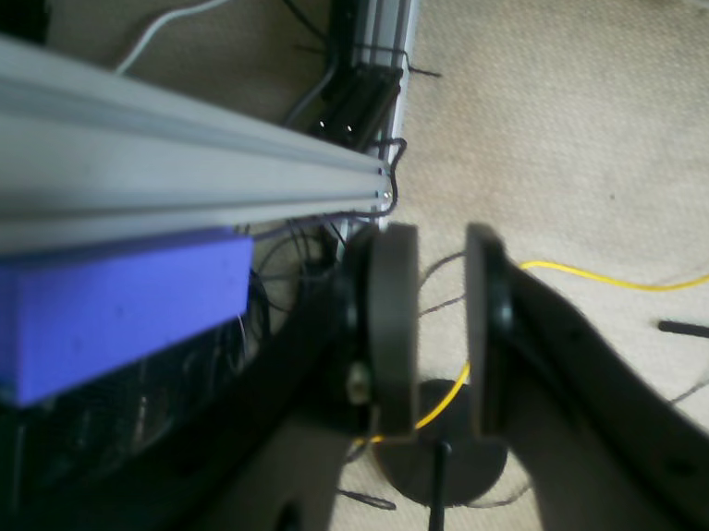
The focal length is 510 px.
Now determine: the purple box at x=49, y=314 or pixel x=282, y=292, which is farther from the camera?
I'd go with pixel x=282, y=292.
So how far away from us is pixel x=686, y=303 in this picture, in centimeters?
Close to 68.6 centimeters.
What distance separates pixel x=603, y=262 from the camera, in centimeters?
About 70.1 centimeters from the camera.
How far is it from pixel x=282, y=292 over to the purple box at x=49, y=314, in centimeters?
65.4 centimeters
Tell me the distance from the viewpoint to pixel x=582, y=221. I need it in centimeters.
That's 69.8 centimeters.
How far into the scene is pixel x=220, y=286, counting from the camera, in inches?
About 9.4 inches from the camera.
